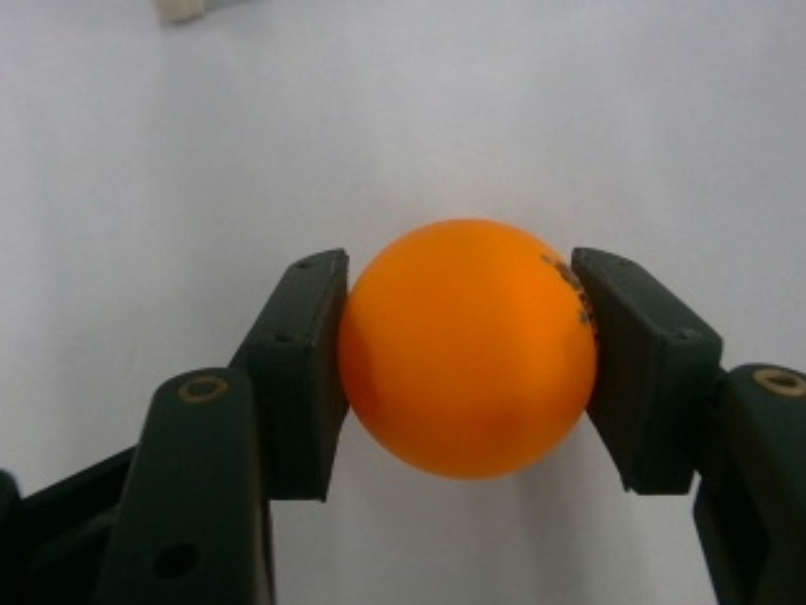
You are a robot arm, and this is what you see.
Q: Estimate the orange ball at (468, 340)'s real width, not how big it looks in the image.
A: 4.0 centimetres
